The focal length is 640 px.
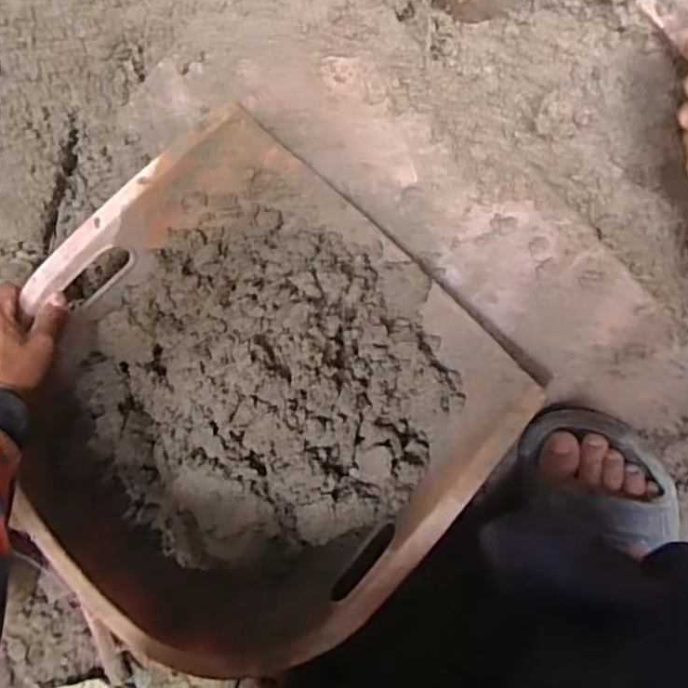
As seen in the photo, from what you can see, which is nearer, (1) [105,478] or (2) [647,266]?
(2) [647,266]

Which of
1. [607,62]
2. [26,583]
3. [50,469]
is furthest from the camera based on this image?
[26,583]

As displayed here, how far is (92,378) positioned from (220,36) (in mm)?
347

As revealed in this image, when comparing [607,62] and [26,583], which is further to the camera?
[26,583]

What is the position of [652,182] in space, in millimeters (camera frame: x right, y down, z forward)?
(258, -136, 542)

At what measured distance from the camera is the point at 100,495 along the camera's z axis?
625 mm

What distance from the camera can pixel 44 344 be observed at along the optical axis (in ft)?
1.779

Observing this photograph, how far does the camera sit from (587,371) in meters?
0.551

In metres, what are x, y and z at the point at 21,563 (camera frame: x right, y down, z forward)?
(-0.355, 0.242, 0.704)

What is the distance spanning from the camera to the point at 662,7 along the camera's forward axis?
49.3cm

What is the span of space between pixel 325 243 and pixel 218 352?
0.460ft

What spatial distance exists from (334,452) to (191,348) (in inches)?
5.96

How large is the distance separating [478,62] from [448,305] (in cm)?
20.8

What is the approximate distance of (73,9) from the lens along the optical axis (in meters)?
0.613

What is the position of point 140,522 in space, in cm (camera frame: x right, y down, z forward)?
(-19.8, 17.3, 62.5)

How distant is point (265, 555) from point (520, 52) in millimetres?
498

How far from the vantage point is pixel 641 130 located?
0.539 m

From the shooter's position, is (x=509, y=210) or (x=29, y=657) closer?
(x=509, y=210)

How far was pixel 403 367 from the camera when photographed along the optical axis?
55.3 cm

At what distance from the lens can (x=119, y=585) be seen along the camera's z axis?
57.0 centimetres

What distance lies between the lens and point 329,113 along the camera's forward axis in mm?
561

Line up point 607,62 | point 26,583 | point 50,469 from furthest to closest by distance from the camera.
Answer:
point 26,583, point 50,469, point 607,62

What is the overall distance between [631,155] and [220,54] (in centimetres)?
36.8
